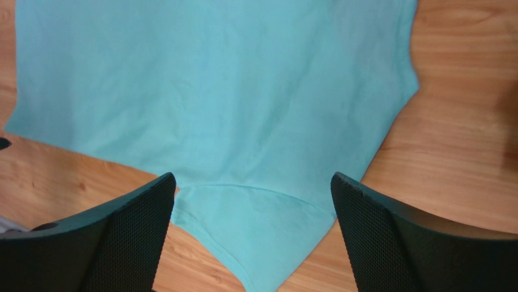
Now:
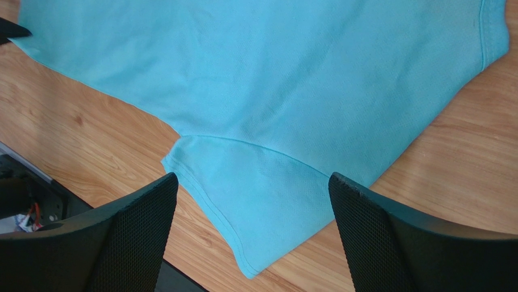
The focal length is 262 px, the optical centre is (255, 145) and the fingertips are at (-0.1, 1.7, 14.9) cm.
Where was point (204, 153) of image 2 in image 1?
[203, 200]
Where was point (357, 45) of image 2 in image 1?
[312, 95]
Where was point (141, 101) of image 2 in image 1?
[139, 163]
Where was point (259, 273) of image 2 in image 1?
out of view
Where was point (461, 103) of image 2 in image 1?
[397, 129]
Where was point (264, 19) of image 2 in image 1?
[235, 82]
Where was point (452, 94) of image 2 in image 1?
[389, 124]
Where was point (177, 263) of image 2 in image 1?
out of view
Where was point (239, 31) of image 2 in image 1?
[215, 94]
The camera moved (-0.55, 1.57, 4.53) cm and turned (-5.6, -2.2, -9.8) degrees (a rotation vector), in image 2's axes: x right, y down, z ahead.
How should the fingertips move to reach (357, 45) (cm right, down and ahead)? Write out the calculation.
Same point in image 1: (312, 95)
Lens distortion: small
Without the rotation = (312, 95) rotated by (5.6, 2.2, 9.8) degrees = (334, 79)
Disparity in y = 79 - 45 = 34 px
Pixels from centre = 79 - 145 = -66 px
Depth = (focal length * move down - pixels from centre * move ahead) / disparity = (262 * 1.57 - (-66) * 4.53) / 34 = (411.34 - (-298.98)) / 34 = 710.32 / 34 = 20.9 cm
Right of the camera = (x - centre x) * depth / focal length = (357 - 255) * 20.9 / 262 = 8.1 cm
Down from the camera = (y - centre y) * depth / focal length = (45 - 145) * 20.9 / 262 = -8.0 cm
From the fingertips = (right, down, depth) - fingertips = (8.1, -8.0, 20.9) - (-0.1, 1.7, 14.9) = (8.2, -9.7, 6.0) cm
Is that point where the fingertips would close? no
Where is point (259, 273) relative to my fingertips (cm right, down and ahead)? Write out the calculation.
Same point in image 1: out of view, so can't triangulate
Depth ≈ 26.5 cm
Right of the camera = (x - centre x) * depth / focal length = (259 - 255) * 26.5 / 262 = 0.4 cm
Down from the camera = (y - centre y) * depth / focal length = (273 - 145) * 26.5 / 262 = 12.9 cm
From the fingertips = (right, down, depth) - fingertips = (0.4, 12.9, 26.5) - (-0.1, 1.7, 14.9) = (0.5, 11.2, 11.6) cm
Is that point where the fingertips would close? no
